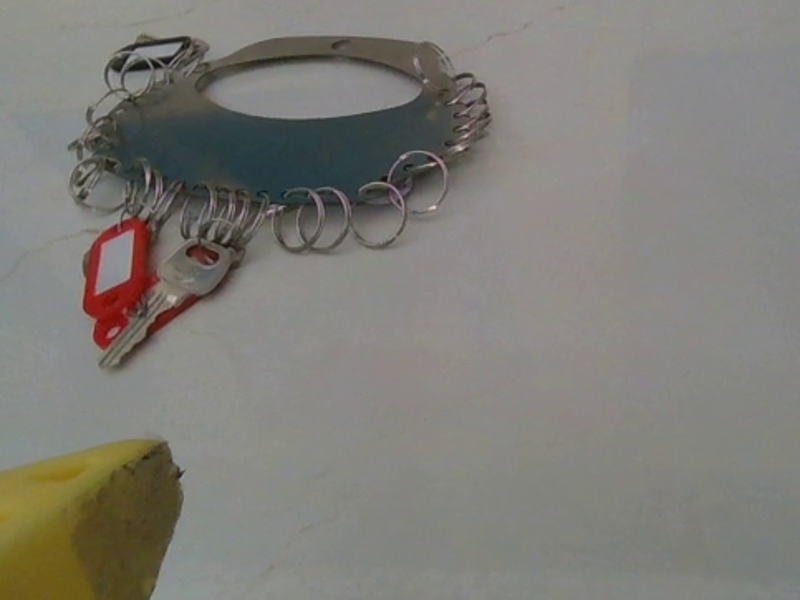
The lateral offset of the red tag at (120,274) from the gripper fingertips is 14 cm left.
The lateral offset of the small black tag at (146,52) from the gripper fingertips is 19 cm left.
The along-axis distance from the fingertips to the small black tag at (146,52) works out to 28 cm.
